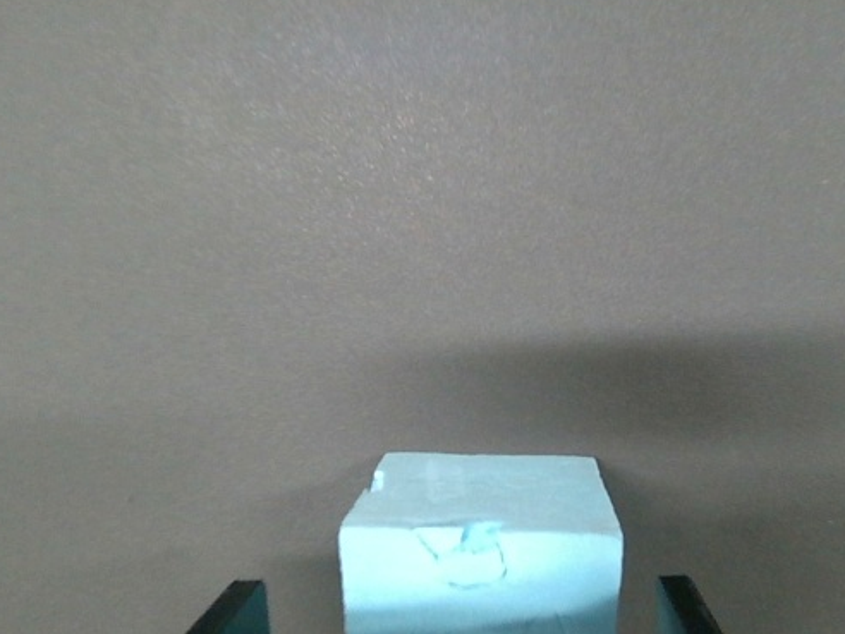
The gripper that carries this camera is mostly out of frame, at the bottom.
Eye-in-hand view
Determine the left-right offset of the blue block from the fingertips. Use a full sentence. The sideways correction needed to align the end effector with the blue block is 0.5 centimeters right.
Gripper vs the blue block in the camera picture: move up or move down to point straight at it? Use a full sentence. Aiming the end effector at the blue block requires, in the camera image, a move up.
